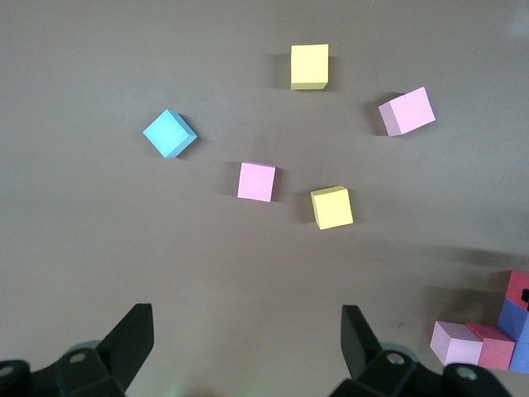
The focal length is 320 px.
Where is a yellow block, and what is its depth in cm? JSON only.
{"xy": [309, 59], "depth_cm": 52.9}
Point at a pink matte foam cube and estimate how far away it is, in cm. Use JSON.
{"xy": [407, 112], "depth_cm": 53.5}
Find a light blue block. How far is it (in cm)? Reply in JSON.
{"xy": [169, 132], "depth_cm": 56.0}
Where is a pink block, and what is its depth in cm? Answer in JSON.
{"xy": [455, 343], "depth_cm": 60.1}
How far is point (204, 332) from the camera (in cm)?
68.7
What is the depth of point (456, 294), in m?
0.649
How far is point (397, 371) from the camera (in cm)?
9.8
